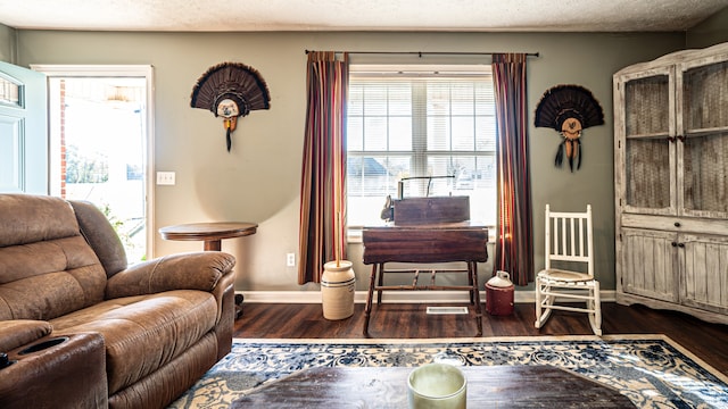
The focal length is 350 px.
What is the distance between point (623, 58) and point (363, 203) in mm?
2729

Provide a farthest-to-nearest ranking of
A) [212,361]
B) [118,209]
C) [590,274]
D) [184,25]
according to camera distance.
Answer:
[118,209]
[184,25]
[590,274]
[212,361]

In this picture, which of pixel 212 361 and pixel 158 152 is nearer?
pixel 212 361

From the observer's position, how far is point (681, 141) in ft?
8.98

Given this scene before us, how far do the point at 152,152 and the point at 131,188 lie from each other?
2221mm

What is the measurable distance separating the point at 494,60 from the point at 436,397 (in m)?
3.11

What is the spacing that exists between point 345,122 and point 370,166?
48cm

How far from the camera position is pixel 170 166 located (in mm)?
3277

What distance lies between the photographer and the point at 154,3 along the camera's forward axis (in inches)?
108

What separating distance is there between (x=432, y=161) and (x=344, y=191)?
893mm

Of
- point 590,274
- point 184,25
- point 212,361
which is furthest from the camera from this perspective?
point 184,25

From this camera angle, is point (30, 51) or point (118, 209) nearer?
point (30, 51)

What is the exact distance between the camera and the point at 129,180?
502 centimetres

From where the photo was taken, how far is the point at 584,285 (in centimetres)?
249

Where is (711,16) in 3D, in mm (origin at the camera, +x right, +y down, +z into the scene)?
(2909, -1576, 2955)

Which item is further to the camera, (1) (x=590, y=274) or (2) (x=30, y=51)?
(2) (x=30, y=51)

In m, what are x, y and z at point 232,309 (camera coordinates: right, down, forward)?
(-0.79, 0.63, 2.11)

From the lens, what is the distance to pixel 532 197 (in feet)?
10.6

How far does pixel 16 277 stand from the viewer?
1.60m

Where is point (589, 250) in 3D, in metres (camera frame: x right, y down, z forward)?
(1.73, 0.35, 2.71)

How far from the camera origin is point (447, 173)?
3.34 metres

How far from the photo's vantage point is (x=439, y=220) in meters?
2.70

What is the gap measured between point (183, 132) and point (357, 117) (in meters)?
1.62
